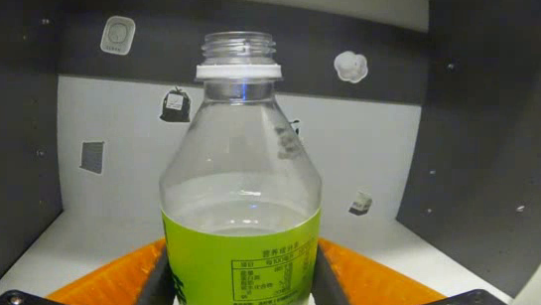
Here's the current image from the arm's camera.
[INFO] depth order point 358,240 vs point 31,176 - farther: point 358,240
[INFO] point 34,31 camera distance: 0.220 m
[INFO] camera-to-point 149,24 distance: 0.305 m
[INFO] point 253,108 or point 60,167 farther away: point 60,167
